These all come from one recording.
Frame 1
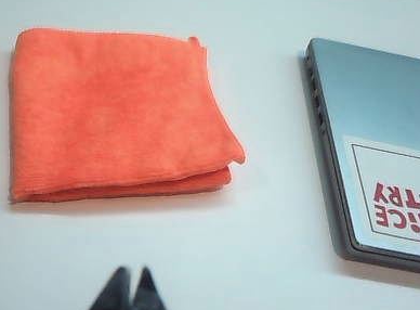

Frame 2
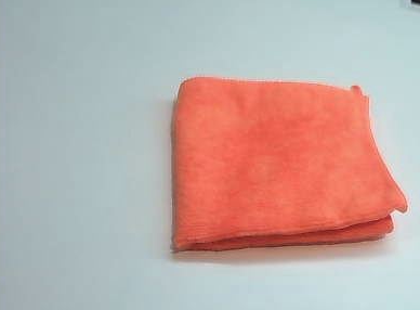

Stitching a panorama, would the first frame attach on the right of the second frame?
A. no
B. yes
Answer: B
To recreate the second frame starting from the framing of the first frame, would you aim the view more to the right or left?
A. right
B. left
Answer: B
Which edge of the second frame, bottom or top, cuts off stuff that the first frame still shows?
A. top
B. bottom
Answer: B
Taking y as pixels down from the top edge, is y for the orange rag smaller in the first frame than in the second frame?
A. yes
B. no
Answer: A
